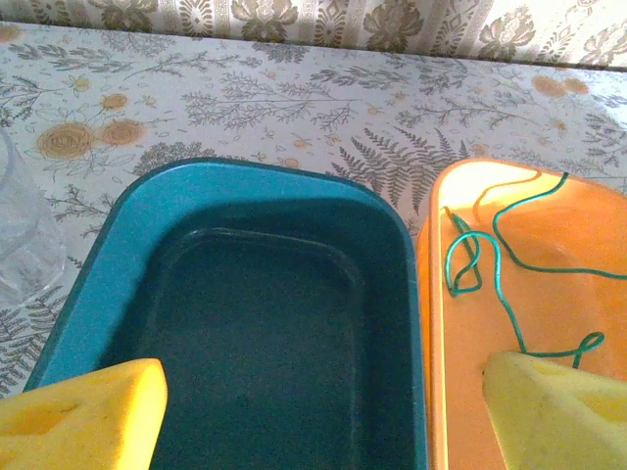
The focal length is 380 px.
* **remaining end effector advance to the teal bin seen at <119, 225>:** 10.9 cm
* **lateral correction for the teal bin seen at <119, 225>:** left
